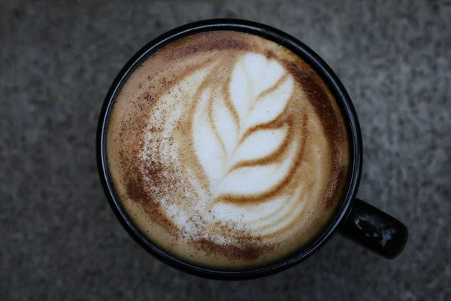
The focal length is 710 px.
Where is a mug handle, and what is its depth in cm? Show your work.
Location: (374, 229)
Edges: (347, 214), (404, 246)
Size in the image = √((404 − 347)² + (246 − 214)²) = 65 px
Real size ≈ 2.4 cm
Depth = focal length × real size ÷ size in the image = 710 × 2.4 ÷ 65 = 26.2 cm
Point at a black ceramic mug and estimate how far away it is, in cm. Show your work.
Location: (349, 206)
Edges: (117, 75), (404, 242)
Size in the image = √((404 − 117)² + (242 − 75)²) = 332 px
Real size ≈ 12.0 cm
Depth = focal length × real size ÷ size in the image = 710 × 12.0 ÷ 332 = 25.7 cm
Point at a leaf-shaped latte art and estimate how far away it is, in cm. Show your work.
Location: (246, 131)
Edges: (237, 202), (255, 54)
Size in the image = √((255 − 237)² + (202 − 54)²) = 149 px
Real size ≈ 5.3 cm
Depth = focal length × real size ÷ size in the image = 710 × 5.3 ÷ 149 = 25.3 cm
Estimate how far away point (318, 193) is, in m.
0.256
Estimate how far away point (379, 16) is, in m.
0.322
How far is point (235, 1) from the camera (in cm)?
32.1
